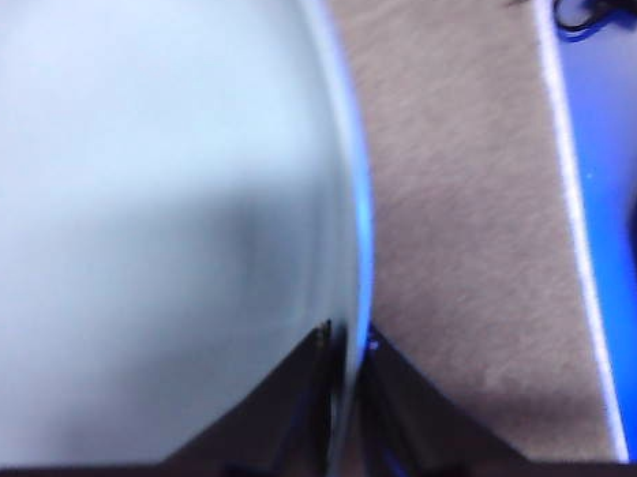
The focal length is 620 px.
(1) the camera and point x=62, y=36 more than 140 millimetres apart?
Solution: Yep
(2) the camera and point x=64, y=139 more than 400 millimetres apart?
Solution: Nope
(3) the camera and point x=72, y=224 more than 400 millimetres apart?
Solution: Nope
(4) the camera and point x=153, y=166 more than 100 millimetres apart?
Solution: Yep
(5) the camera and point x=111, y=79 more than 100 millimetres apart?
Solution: Yep
